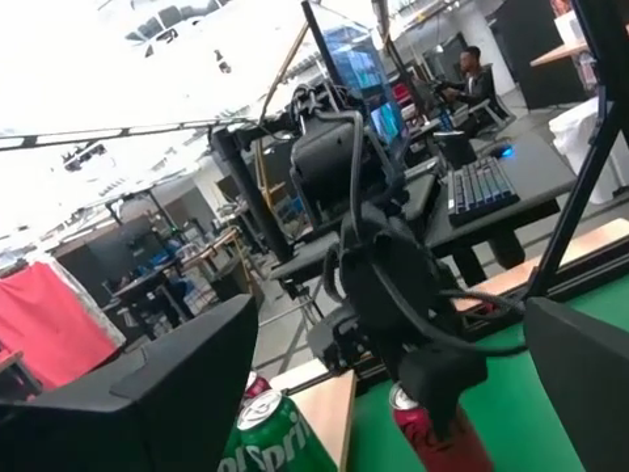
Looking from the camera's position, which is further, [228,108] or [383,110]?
[228,108]

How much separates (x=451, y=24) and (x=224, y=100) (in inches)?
104.45

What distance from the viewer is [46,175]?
16.089ft

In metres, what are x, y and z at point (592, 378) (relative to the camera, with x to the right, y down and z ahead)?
(0.053, 0.027, 0.075)

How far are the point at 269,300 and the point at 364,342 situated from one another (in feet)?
14.404

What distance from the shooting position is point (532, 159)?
110.6 cm

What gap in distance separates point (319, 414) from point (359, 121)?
0.448 metres

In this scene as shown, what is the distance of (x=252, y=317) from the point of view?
10.3cm

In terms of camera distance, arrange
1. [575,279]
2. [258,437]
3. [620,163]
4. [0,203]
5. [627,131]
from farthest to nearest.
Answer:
[0,203] → [620,163] → [575,279] → [627,131] → [258,437]

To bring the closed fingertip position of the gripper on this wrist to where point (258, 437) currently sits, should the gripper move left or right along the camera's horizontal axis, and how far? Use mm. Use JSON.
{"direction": "left", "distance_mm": 76}

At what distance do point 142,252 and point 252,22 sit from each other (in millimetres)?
2567

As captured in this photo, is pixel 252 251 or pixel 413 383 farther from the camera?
pixel 252 251

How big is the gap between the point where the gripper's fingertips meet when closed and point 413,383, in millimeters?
225

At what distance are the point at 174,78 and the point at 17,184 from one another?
209.7 cm

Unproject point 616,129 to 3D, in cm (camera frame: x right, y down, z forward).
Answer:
(39.9, -14.1, 52.3)

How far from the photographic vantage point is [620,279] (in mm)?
565

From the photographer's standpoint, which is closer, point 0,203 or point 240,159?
point 240,159

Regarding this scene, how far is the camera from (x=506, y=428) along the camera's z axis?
0.456 metres

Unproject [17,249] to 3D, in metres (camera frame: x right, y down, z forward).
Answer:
(-3.265, 0.155, 4.971)

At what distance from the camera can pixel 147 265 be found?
4.245 metres

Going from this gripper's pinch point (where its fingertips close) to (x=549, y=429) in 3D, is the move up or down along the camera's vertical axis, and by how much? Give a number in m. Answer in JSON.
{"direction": "down", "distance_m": 0.184}

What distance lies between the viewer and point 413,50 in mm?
4615

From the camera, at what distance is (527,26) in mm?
4190

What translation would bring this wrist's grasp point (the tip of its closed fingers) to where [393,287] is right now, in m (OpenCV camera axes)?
(0.031, 0.013, 0.161)

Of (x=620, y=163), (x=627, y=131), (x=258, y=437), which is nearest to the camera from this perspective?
(x=258, y=437)

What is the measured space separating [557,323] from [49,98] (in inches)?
176.13

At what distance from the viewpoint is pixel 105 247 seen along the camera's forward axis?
4091 mm
